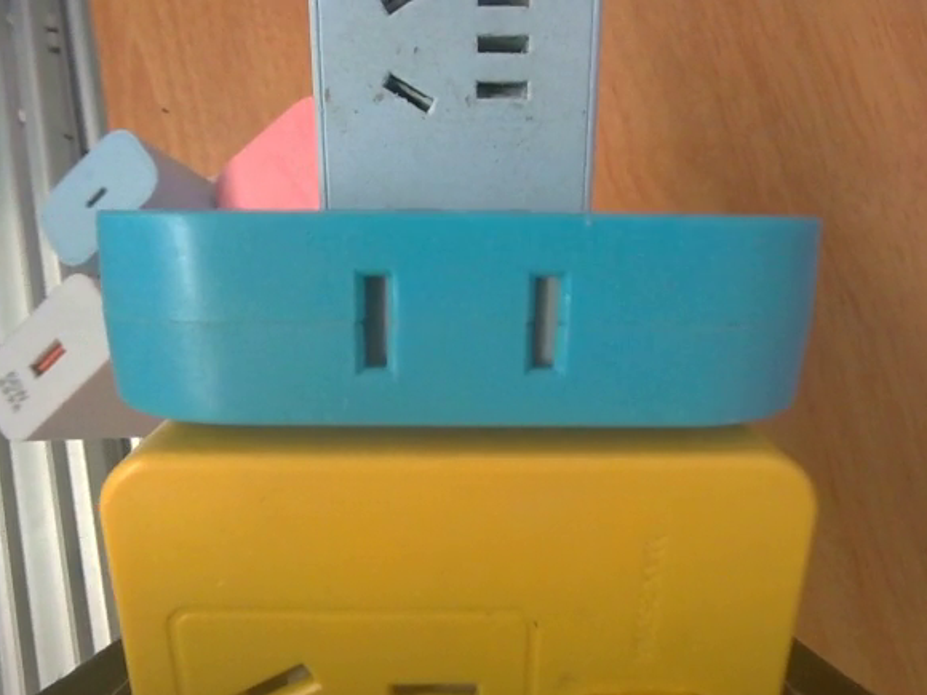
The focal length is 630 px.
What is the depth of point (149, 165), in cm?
18.4
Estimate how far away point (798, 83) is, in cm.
20.7
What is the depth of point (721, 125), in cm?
21.2
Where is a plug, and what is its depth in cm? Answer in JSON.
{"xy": [123, 174], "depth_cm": 18.6}
